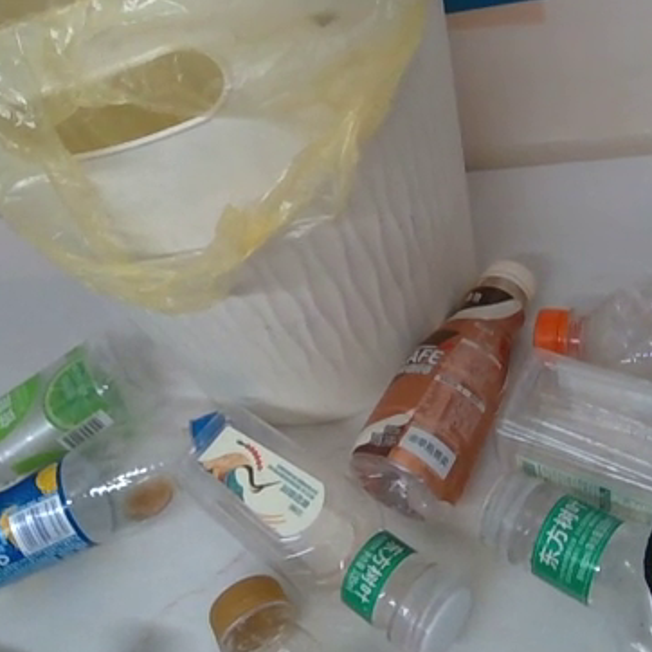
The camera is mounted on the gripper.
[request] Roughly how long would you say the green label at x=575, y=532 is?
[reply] It's about 37 millimetres long.
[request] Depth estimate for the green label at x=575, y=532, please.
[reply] About 306 millimetres from the camera.
